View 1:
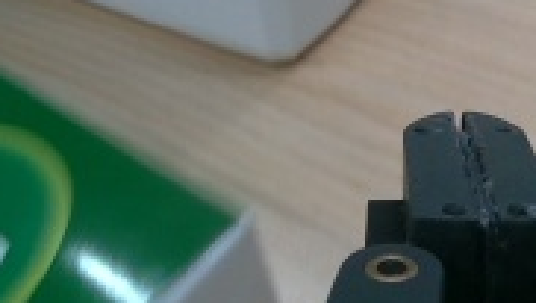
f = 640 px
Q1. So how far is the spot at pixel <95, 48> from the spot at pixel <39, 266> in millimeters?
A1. ~181 mm

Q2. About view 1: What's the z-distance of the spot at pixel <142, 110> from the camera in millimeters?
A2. ~245 mm

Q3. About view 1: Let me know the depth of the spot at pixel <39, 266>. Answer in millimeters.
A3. ~107 mm

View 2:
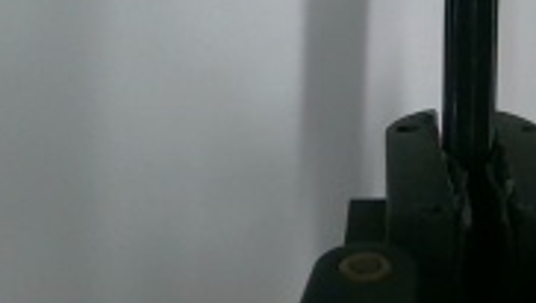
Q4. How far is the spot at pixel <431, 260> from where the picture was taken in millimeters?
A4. ~77 mm

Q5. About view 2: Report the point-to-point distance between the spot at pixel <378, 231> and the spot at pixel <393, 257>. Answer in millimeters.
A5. ~15 mm

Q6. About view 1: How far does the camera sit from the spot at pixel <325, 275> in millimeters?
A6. ~185 mm

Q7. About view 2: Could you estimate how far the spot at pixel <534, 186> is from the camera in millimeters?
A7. ~80 mm

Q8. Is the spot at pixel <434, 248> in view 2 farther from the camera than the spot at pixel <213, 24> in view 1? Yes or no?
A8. No

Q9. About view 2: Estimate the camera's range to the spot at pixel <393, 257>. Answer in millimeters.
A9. ~74 mm

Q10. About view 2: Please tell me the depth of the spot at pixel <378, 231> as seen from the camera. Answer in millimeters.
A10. ~88 mm

